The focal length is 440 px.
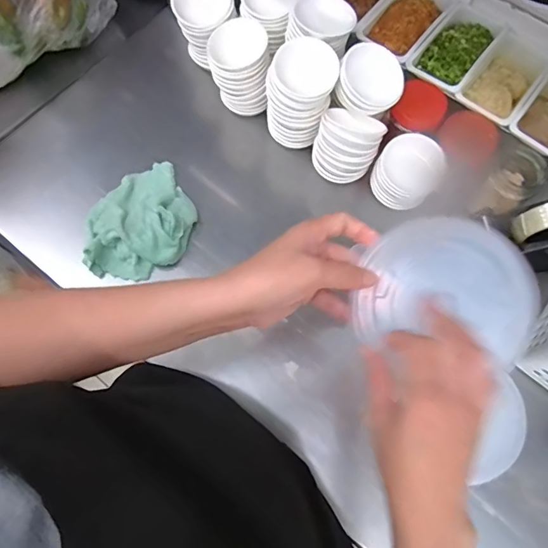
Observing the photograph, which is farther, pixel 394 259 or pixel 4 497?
pixel 394 259

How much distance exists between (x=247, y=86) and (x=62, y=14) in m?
0.273

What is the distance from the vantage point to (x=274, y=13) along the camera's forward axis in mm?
545

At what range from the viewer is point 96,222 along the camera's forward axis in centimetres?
52.7

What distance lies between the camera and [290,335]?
65.7cm

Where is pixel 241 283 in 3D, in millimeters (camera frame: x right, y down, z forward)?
(-23, 7, 314)

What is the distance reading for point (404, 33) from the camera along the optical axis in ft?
1.862

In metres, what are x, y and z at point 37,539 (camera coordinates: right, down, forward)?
(-0.084, 0.094, 0.156)

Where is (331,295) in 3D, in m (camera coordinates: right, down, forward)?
(0.047, 0.018, 0.363)

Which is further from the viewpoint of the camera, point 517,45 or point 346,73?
point 517,45

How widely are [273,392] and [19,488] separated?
545 mm

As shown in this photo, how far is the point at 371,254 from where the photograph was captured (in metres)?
0.349

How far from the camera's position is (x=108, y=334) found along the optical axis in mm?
309

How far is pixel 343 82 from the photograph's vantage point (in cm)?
50.8

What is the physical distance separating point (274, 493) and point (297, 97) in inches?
15.90

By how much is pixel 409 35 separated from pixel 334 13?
0.114m

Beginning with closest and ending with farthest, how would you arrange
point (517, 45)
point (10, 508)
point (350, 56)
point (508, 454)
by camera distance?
point (10, 508) → point (508, 454) → point (350, 56) → point (517, 45)

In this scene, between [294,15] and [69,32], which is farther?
[69,32]

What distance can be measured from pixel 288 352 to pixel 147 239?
27.9 cm

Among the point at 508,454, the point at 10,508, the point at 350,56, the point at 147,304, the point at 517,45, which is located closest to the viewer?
the point at 10,508

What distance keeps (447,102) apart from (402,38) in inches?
4.32

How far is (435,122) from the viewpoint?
54.0 cm

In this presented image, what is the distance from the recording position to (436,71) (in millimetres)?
558
